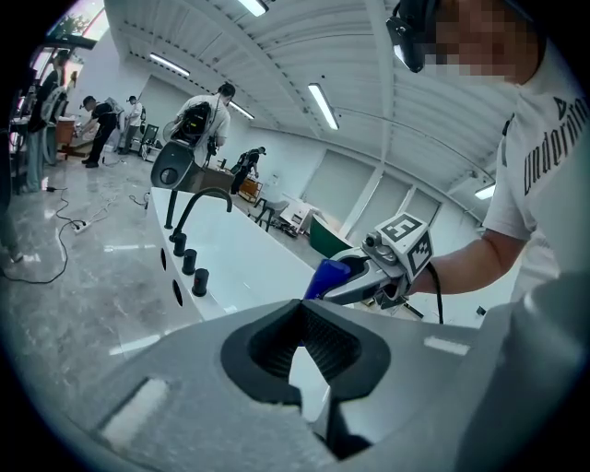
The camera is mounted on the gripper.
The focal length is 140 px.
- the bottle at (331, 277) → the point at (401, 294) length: 11.9cm
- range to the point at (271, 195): 473.0cm
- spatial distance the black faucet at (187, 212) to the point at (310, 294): 56.0cm
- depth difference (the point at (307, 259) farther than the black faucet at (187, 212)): 225.3cm
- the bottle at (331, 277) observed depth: 19.7cm
